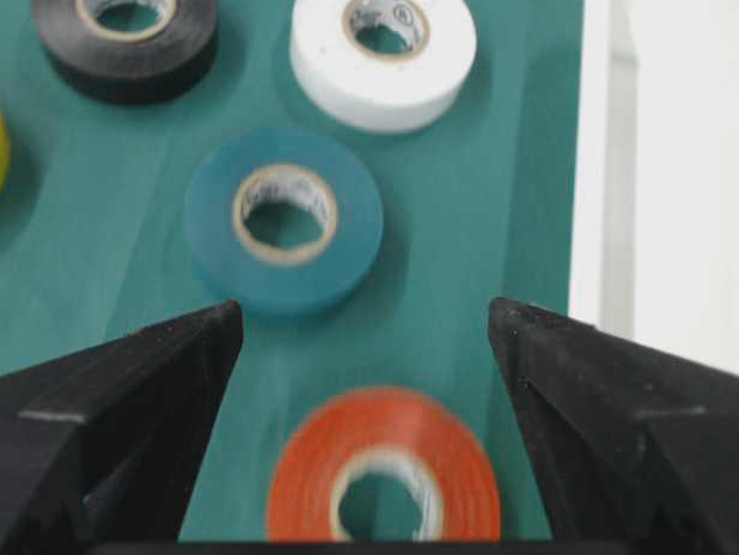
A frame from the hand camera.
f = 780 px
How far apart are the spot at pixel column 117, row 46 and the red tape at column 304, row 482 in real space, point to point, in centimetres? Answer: 18cm
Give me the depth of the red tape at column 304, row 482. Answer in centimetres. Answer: 24cm
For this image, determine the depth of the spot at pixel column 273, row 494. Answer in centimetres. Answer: 24cm
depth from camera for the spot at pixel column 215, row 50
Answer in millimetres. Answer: 319mm
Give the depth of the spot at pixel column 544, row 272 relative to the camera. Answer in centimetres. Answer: 31cm
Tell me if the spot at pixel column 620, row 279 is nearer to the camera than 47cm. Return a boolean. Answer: true
